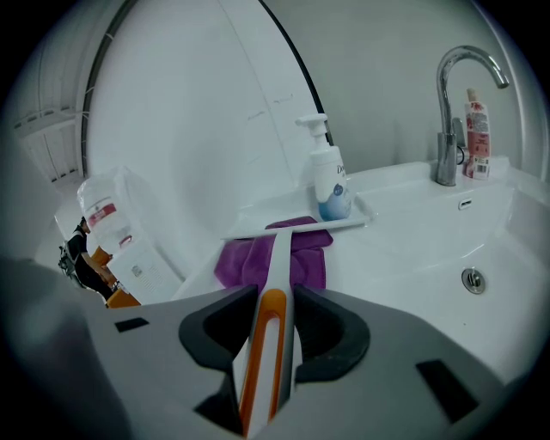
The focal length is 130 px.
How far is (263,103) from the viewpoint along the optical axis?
226 mm

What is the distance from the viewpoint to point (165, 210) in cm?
50.5

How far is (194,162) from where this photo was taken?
347 mm

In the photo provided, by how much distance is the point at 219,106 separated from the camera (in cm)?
24.9

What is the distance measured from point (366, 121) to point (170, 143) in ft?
2.211

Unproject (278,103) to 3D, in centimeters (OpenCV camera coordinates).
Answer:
(0.6, -24.7, 22.0)

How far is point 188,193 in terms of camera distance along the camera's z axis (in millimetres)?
412

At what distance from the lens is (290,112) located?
225 millimetres

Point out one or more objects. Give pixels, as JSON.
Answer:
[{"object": "squeegee", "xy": [277, 258]}, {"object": "purple cloth", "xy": [232, 262]}, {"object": "soap bottle", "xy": [328, 180]}]

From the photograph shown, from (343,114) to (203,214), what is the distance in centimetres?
61.5

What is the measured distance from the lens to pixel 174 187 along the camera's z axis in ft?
1.367

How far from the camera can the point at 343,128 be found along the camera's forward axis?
1.231 feet

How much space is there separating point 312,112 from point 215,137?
0.249 m

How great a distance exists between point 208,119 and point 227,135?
7.9 cm

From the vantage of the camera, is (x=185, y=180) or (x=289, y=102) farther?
(x=185, y=180)

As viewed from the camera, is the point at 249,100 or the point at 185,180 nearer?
the point at 249,100

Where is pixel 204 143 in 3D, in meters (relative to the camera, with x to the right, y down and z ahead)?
(-0.204, -0.219, 0.309)
